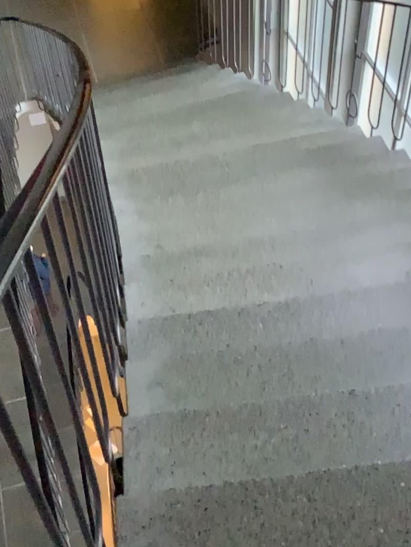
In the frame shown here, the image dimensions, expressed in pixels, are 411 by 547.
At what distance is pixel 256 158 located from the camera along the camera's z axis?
15.5ft

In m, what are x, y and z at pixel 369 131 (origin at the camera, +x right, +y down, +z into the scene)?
(0.99, -0.86, 4.92)

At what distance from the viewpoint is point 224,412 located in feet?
7.05

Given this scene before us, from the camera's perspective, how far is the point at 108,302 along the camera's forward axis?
205 cm

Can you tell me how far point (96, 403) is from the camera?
1.72 meters

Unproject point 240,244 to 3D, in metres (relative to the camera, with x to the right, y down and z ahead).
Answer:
(0.14, -0.12, 3.37)

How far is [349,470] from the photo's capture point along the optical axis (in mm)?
1812

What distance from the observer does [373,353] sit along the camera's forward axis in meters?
2.38

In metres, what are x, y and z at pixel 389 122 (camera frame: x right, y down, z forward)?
(1.06, -0.87, 4.70)

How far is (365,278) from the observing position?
2.89 metres

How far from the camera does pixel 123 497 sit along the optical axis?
5.89 ft

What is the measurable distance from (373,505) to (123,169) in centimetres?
329

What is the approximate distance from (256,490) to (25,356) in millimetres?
865

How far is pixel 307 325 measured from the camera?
2.59 metres
